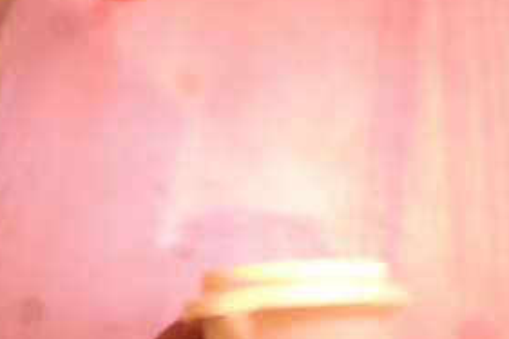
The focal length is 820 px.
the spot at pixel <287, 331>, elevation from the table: 0.04 m
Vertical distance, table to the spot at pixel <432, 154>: 0.00 m
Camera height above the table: 0.14 m
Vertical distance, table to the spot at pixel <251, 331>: 0.04 m
